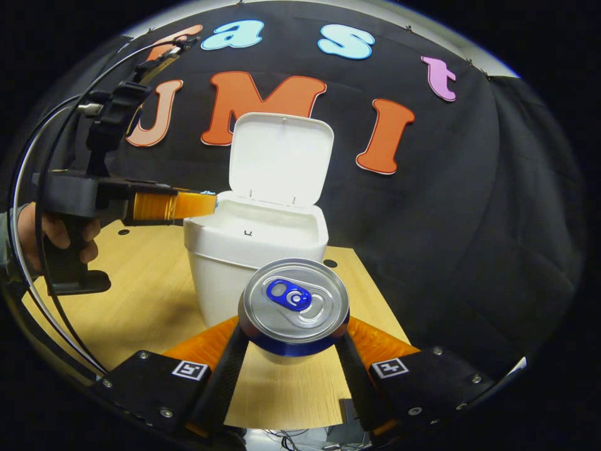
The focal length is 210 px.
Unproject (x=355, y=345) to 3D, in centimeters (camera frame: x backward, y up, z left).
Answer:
(-9.2, -7.7, -3.3)

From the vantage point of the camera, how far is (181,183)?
631 mm

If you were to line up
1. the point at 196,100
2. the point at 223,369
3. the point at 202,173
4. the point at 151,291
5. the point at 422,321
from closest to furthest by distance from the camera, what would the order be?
the point at 223,369, the point at 151,291, the point at 196,100, the point at 202,173, the point at 422,321

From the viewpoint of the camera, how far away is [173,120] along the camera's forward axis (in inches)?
18.92

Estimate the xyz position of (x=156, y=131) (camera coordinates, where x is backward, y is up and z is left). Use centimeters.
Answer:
(-49.6, 38.7, 50.0)

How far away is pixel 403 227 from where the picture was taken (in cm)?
74.9

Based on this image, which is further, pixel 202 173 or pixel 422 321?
pixel 422 321

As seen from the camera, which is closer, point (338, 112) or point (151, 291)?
point (151, 291)

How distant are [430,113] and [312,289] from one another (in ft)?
2.465

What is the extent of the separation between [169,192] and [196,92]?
1.918 ft

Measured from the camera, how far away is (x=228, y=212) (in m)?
0.392

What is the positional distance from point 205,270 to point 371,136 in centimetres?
60.8

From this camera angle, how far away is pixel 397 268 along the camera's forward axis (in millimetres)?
862

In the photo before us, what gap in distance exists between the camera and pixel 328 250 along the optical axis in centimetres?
79.9

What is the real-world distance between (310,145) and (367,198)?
41.1cm

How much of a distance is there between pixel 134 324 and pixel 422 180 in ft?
3.260

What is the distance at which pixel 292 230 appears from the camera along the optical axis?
0.424 meters

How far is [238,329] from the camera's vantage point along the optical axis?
11.0 centimetres

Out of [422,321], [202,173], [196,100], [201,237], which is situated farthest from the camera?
[422,321]

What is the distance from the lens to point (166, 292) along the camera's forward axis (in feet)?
1.314

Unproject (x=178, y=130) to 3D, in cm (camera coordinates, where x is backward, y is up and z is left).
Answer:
(-50.7, 36.8, 40.0)

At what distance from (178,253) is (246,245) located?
1.607 ft

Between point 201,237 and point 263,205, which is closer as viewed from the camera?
point 201,237
